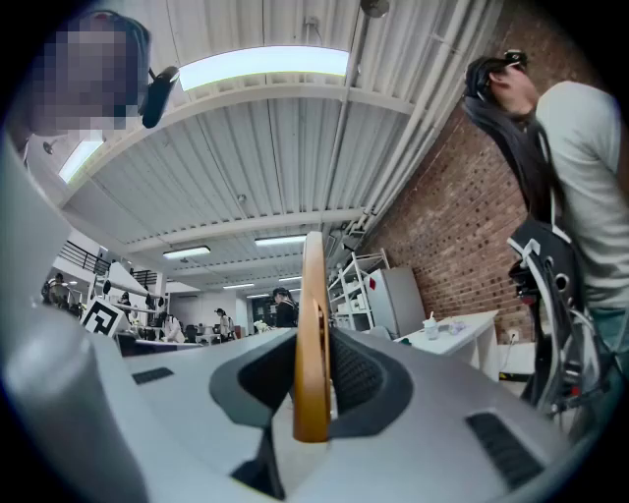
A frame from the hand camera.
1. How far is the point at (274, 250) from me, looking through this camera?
The distance from the camera to the point at (274, 250) is 400.6 cm.
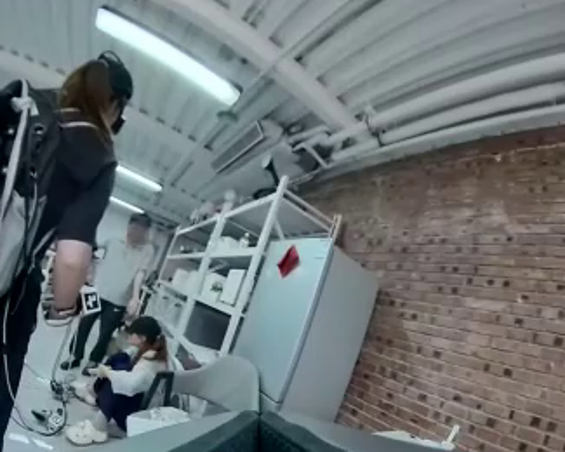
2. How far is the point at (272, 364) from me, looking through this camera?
The distance from the camera to the point at (272, 364) is 119.2 cm.
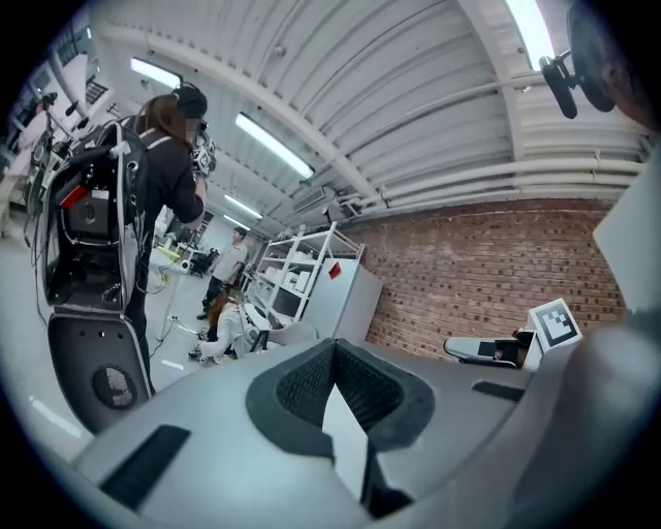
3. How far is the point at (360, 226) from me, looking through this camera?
The distance from the camera to the point at (360, 226) is 268.6 cm.
